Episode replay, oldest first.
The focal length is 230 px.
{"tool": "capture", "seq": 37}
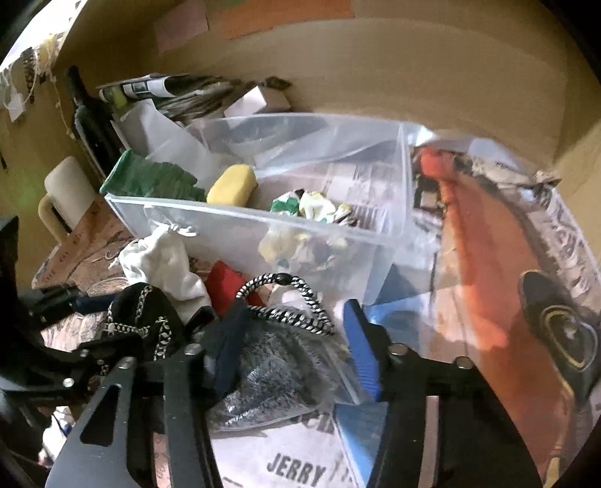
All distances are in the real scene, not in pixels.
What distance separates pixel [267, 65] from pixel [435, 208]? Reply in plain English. Roughly 31.7 centimeters.
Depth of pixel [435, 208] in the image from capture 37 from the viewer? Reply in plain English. The depth is 20.4 centimeters.
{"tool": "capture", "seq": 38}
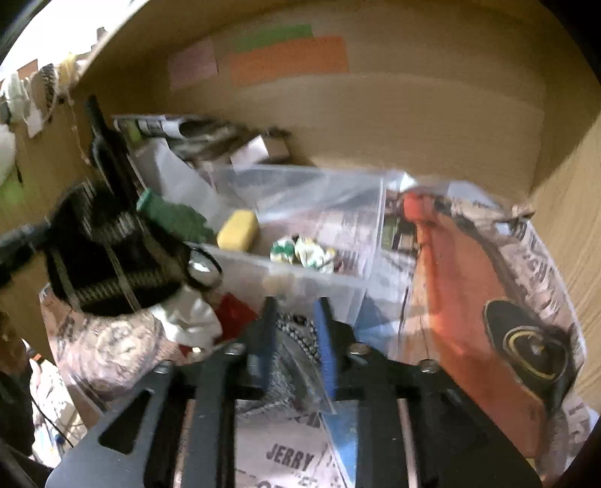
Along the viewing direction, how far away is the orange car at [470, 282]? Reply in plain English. Approximately 20.3 centimeters.
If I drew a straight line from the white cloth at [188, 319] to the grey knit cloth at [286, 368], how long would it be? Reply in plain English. approx 10.0 centimeters
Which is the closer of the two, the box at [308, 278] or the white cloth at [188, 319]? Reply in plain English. The box is closer.
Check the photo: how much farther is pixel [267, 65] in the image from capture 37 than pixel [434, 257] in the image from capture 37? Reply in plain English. Depth difference is 10.9 centimeters.
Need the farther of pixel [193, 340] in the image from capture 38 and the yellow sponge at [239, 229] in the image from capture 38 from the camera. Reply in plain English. That's the yellow sponge at [239, 229] in the image from capture 38.
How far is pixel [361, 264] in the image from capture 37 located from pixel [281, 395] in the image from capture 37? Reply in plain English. Roughly 7.9 centimeters.
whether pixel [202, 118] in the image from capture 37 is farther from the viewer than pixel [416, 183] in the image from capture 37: Yes
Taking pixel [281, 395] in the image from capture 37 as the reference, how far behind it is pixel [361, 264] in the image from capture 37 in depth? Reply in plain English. By about 2.2 centimeters.
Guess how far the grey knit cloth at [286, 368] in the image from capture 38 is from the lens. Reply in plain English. It's about 15.5 centimeters away.
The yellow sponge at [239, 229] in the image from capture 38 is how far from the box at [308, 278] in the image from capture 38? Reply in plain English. 13.6 centimeters
